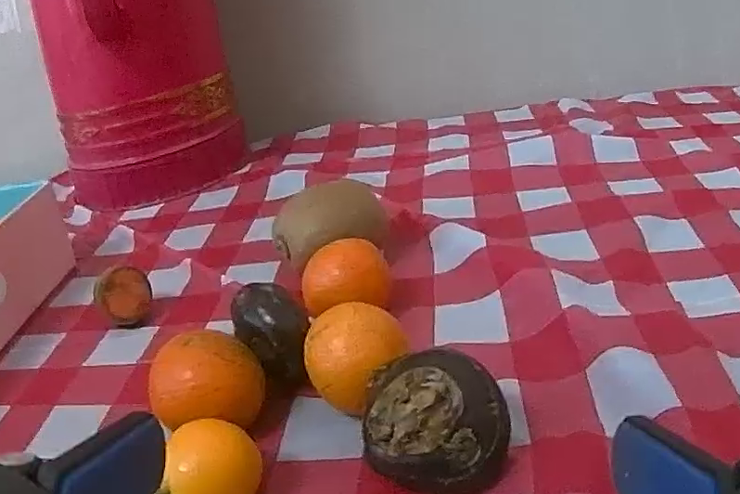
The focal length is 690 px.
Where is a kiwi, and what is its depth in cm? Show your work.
Pixel: (328, 211)
Edge pixels: (272, 236), (382, 206)
Size in the image = sqrt((382 - 272)^2 + (236 - 206)^2) = 114 px
True size: about 5.6 cm
Distance from the camera = focal length * true size / size in the image = 690 * 5.6 / 114 = 33.9 cm
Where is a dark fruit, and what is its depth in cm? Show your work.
Pixel: (437, 424)
Edge pixels: (368, 406), (509, 436)
Size in the image = sqrt((509 - 368)^2 + (436 - 406)^2) = 144 px
True size: about 4.2 cm
Distance from the camera = focal length * true size / size in the image = 690 * 4.2 / 144 = 20.1 cm
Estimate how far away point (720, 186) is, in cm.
37.4
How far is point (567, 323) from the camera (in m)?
0.258
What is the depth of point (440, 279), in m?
0.325
